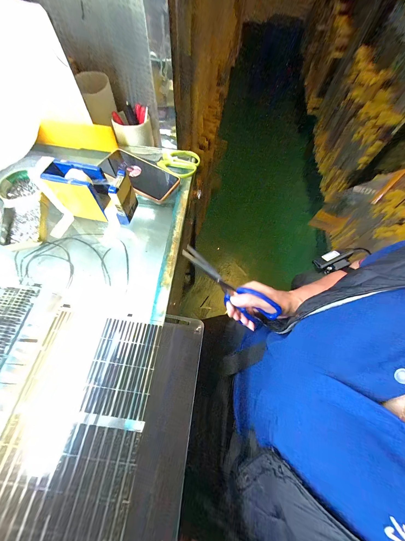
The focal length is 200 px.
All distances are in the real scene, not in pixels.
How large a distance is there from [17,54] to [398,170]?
1115 millimetres

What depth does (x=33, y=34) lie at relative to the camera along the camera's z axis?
0.289 meters

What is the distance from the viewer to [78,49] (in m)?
0.401

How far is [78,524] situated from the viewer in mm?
194

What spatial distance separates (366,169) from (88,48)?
1.188m

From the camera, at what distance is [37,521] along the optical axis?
19.6 centimetres

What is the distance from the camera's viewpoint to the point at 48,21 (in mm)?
275

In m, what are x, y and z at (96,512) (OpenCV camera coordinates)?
(-0.107, 0.244, 0.198)

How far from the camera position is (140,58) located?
0.374 meters

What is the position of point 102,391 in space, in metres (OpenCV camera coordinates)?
(-0.125, 0.150, 0.244)

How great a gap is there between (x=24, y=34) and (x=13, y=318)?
41.6 centimetres

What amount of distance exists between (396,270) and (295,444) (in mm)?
205

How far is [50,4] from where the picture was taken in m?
0.355

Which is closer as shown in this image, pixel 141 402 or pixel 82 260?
pixel 141 402

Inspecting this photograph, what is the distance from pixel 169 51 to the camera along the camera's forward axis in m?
0.299

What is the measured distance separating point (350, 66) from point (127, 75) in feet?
5.032

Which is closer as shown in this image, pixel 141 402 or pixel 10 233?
pixel 141 402

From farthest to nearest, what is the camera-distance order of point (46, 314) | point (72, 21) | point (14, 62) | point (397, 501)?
1. point (72, 21)
2. point (14, 62)
3. point (46, 314)
4. point (397, 501)

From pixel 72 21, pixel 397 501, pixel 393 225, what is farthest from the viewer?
pixel 393 225

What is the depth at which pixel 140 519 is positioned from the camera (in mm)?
219

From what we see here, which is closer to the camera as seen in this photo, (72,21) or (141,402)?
(141,402)

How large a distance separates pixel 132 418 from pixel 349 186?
1361mm

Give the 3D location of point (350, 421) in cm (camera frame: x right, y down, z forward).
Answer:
(12.7, 13.0, 16.8)
